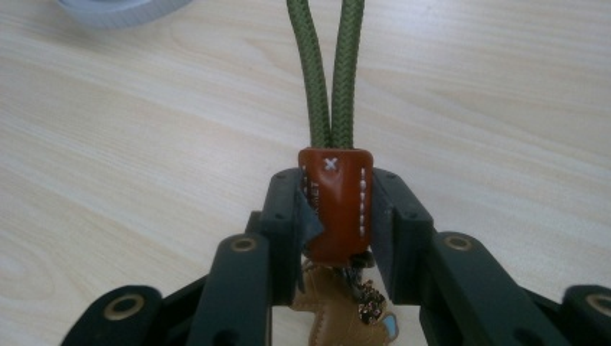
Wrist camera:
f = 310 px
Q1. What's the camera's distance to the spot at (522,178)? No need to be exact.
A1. 16 centimeters

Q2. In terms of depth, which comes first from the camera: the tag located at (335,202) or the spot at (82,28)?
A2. the tag located at (335,202)

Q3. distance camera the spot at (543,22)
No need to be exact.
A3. 19 centimeters

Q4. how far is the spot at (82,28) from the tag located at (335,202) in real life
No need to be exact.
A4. 29 centimeters

